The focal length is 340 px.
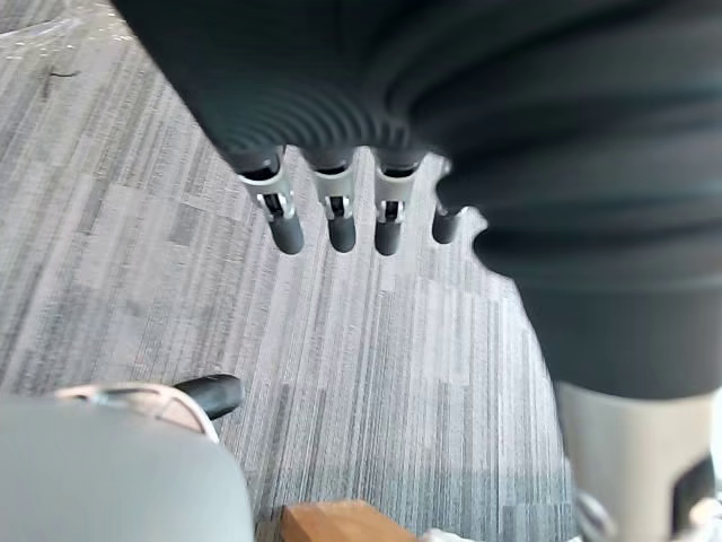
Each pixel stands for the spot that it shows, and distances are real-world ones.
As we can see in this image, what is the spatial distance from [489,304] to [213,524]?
0.780 meters

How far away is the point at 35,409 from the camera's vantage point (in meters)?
0.139

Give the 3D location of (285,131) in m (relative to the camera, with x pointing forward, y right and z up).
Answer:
(0.081, -0.020, 0.035)

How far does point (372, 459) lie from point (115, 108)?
0.753 metres

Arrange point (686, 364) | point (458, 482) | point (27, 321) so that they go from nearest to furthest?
1. point (686, 364)
2. point (27, 321)
3. point (458, 482)

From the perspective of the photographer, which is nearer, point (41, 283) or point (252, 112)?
point (252, 112)

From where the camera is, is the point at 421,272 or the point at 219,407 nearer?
the point at 219,407

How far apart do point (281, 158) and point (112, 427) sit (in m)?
0.133

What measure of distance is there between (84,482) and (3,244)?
1.818ft

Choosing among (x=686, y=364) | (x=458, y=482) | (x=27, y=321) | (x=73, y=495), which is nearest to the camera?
(x=686, y=364)

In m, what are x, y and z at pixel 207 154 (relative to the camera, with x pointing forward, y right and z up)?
(0.619, -0.296, 0.229)

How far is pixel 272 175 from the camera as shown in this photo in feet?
0.389

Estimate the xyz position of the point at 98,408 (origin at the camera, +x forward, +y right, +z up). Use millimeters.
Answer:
(152, -121, -57)

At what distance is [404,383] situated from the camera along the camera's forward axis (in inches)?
27.09

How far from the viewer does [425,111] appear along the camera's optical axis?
61mm

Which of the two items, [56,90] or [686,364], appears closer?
[686,364]

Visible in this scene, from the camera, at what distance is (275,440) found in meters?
0.559

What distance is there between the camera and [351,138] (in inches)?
3.16

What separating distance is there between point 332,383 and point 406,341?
0.594 ft

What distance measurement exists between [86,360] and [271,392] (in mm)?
261

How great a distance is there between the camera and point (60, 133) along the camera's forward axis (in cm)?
53.4

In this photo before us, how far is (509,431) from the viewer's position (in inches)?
30.24

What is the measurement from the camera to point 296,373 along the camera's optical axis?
60.0 cm
